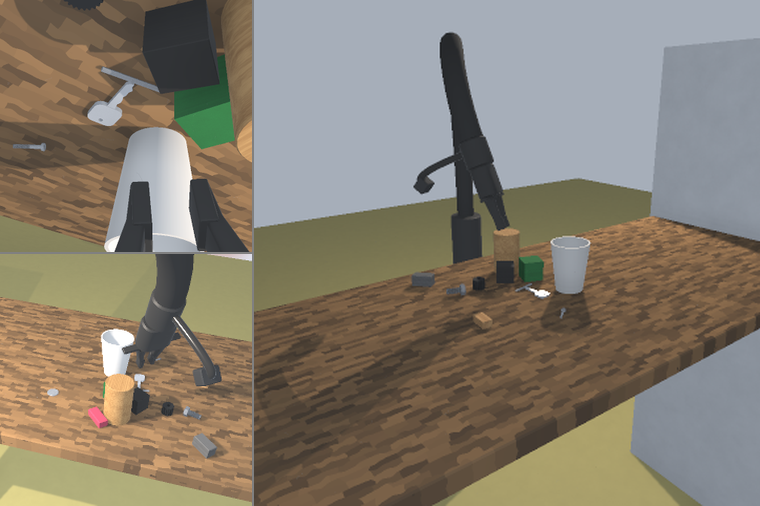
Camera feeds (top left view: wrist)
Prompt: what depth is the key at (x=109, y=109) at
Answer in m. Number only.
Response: 0.294

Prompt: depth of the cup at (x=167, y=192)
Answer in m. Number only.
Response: 0.273

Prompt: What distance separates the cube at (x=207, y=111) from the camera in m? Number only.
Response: 0.229

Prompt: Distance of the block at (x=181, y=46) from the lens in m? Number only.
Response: 0.194

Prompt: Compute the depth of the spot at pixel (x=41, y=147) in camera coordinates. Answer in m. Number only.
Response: 0.346

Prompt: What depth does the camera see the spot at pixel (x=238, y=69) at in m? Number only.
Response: 0.176

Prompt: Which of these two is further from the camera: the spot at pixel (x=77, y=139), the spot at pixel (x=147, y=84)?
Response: spot at pixel (x=77, y=139)

